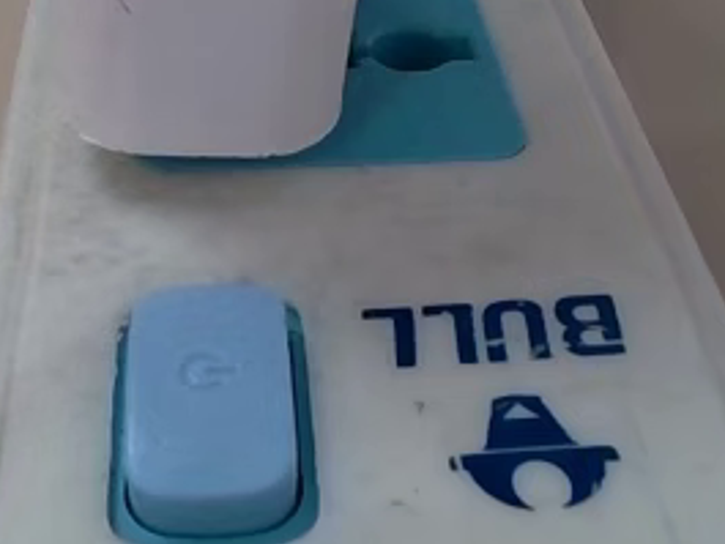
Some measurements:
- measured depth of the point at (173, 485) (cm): 6
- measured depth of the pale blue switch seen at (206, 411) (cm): 7
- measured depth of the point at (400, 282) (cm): 8
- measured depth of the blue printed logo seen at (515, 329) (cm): 8
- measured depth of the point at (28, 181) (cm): 9
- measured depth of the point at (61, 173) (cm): 9
